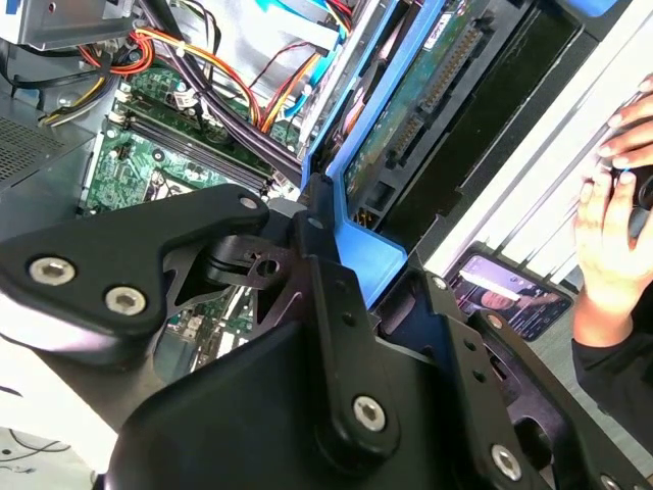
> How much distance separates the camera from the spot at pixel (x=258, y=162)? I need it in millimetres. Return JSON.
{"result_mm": 355}
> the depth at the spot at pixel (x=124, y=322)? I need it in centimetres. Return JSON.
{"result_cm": 6.4}
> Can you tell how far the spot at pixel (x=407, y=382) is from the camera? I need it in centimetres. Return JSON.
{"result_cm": 8.4}
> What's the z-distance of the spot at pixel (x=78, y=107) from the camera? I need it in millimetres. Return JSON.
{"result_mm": 337}
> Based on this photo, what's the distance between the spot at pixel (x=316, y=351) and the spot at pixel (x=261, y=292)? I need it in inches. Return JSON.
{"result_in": 1.6}
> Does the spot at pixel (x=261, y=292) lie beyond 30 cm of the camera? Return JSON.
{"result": false}
